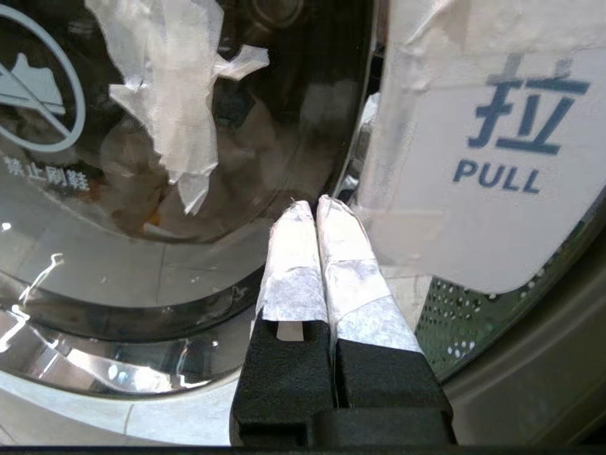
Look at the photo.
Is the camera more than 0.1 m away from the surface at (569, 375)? Yes
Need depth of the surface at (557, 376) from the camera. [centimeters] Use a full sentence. In this image, the depth of the surface at (557, 376) is roughly 16.3 cm.
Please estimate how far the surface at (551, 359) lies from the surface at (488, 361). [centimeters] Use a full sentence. The direct distance between the surface at (551, 359) and the surface at (488, 361) works out to 2.2 cm.
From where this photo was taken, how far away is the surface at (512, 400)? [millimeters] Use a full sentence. From the viewpoint of this photo, the surface at (512, 400) is 174 mm away.
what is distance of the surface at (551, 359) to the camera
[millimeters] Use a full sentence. The distance between the lens and the surface at (551, 359) is 155 mm.
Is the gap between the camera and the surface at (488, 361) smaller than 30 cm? Yes
